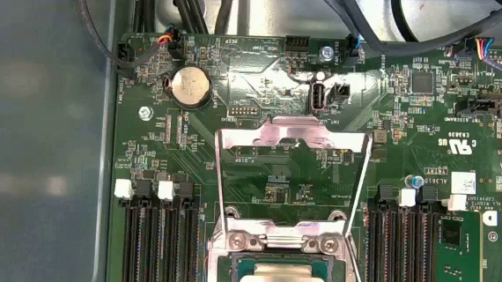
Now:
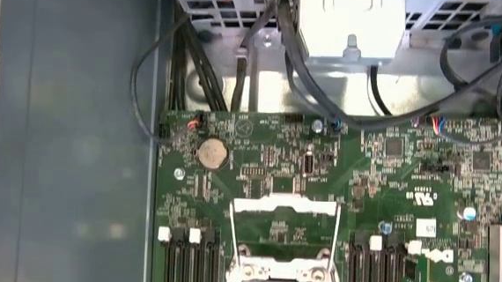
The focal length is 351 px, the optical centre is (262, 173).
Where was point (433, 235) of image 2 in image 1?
[473, 192]
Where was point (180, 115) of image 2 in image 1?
[148, 37]
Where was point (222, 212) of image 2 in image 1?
[203, 163]
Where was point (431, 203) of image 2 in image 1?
[469, 151]
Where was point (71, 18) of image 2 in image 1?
out of view
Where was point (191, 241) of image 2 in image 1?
[161, 197]
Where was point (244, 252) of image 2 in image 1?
[232, 215]
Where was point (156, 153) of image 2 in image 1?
[115, 87]
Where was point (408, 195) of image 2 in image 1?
[440, 142]
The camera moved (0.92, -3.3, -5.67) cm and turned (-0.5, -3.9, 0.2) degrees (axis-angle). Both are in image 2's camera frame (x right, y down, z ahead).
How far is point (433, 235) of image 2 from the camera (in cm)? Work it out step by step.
Same point in image 1: (473, 192)
Lens distortion: small
Without the rotation = (473, 192) rotated by (0.5, 3.9, -0.2) degrees = (507, 189)
Shift in x = 507 - 433 = 74 px
Pixels from centre = 507 - 262 = 245 px
Depth = (focal length * move right - pixels from centre * move ahead) / shift = (351 * 0.92 - 245 * (-5.67)) / 74 = (322.92 - (-1389.15)) / 74 = 1712.07 / 74 = 23.1 cm
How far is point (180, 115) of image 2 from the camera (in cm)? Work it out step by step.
Same point in image 1: (148, 37)
Lens distortion: small
Without the rotation = (148, 37) rotated by (0.5, 3.9, -0.2) degrees = (173, 37)
Shift in y = 37 - 115 = -78 px
Pixels from centre = 37 - 173 = -136 px
Depth = (focal length * move down - pixels from centre * move ahead) / shift = (351 * (-3.3) - (-136) * (-5.67)) / (-78) = (-1158.3 - 771.12) / (-78) = -1929.42 / (-78) = 24.7 cm
